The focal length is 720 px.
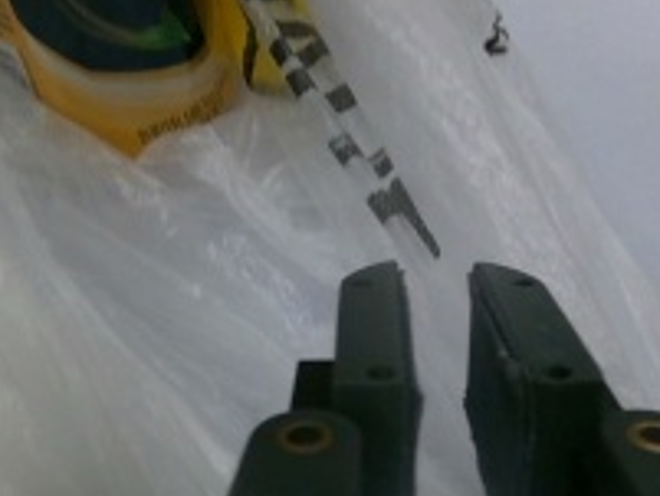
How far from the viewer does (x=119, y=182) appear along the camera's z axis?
0.19 meters

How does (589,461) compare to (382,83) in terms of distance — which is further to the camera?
(382,83)

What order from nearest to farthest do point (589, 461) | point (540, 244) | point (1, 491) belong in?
point (589, 461), point (1, 491), point (540, 244)

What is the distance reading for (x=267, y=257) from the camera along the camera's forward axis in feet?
0.59

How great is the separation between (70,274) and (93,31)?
0.190 ft

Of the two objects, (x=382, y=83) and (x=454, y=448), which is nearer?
(x=454, y=448)

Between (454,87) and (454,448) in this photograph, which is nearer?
(454,448)

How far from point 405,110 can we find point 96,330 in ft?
0.32

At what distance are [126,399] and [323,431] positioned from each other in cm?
10.6

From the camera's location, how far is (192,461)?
15.8 cm

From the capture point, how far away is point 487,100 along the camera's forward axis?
0.657 feet

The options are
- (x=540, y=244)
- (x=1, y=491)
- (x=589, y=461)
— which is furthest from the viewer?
(x=540, y=244)

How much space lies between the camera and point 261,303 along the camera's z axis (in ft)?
0.57

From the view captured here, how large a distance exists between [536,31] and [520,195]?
0.212 ft

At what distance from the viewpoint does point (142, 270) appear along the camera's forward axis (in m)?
0.18

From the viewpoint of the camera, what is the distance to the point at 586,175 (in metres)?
0.19

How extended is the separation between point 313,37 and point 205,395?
0.329 ft

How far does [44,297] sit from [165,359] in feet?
0.11

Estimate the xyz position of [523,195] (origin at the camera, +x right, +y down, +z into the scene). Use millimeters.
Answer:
(52, -14, 188)

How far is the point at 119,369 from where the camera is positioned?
0.551 ft

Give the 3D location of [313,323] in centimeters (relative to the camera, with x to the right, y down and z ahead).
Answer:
(-0.4, 1.8, 17.1)

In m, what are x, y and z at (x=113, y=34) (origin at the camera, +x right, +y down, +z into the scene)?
(-0.046, -0.046, 0.158)

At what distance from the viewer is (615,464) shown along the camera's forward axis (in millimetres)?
64
